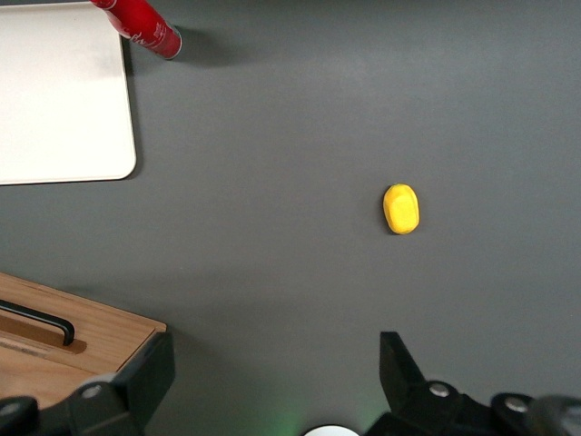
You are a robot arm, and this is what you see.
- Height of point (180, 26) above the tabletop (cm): 0.0
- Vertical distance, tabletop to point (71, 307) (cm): 4.3
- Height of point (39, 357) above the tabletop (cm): 15.6
